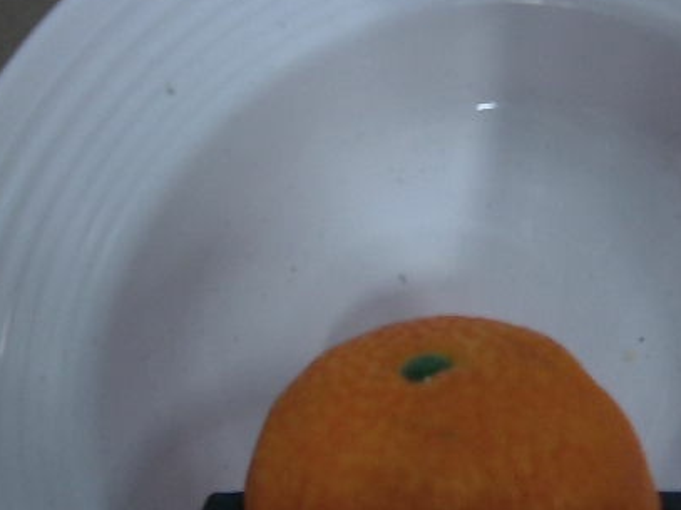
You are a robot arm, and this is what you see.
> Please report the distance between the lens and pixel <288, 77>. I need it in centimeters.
Approximately 14.2 cm.
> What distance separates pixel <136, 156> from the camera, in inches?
Depth: 5.4 in.
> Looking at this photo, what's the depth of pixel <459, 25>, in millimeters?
The depth is 144 mm.
